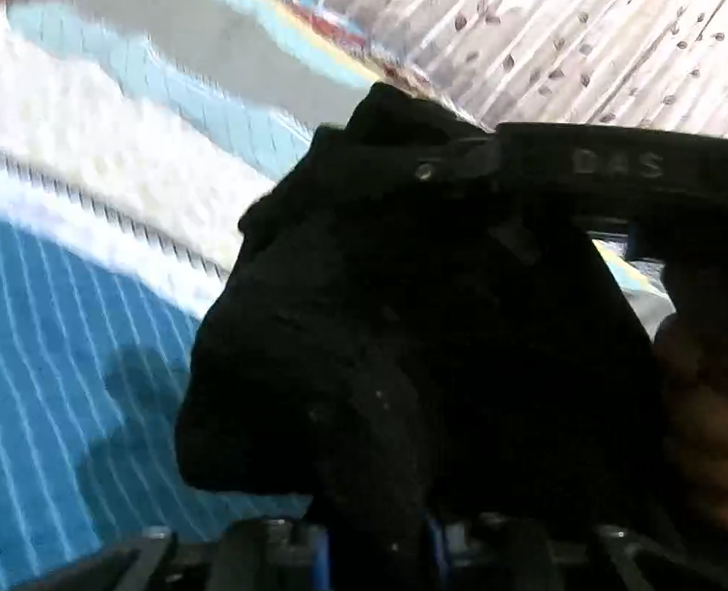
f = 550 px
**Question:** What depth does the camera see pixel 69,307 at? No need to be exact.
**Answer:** Seen from the camera, pixel 69,307 lies at a depth of 24 centimetres.

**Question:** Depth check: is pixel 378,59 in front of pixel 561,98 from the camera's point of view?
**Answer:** Yep

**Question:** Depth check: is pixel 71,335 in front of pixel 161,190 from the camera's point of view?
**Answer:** Yep

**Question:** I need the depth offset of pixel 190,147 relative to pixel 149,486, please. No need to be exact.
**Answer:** The offset in depth of pixel 190,147 relative to pixel 149,486 is 32 centimetres.

